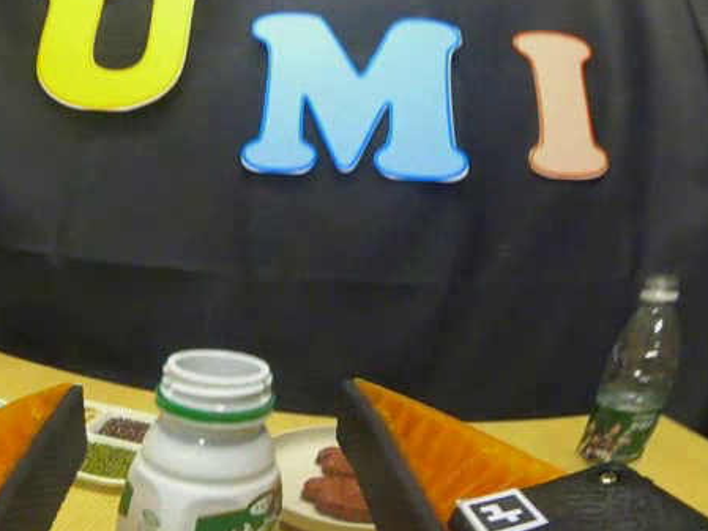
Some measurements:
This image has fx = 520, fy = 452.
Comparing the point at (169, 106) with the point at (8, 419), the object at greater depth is the point at (169, 106).
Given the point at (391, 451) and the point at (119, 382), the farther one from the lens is the point at (119, 382).
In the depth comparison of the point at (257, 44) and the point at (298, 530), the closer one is the point at (298, 530).
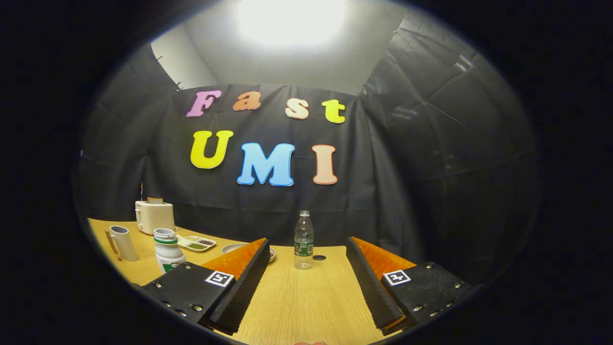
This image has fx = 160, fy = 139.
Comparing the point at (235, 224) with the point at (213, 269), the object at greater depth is the point at (235, 224).
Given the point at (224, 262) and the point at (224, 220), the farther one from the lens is the point at (224, 220).
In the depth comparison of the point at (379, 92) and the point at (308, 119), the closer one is the point at (379, 92).
